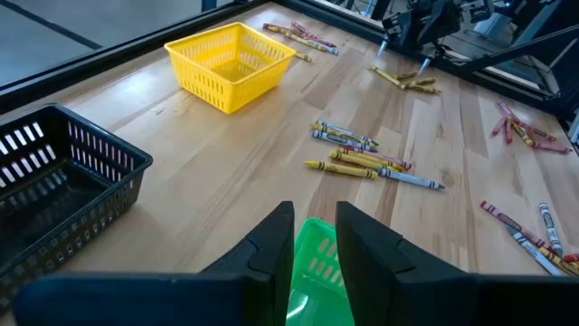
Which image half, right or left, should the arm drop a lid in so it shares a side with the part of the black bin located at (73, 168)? left
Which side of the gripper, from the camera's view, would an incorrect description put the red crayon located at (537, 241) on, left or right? left
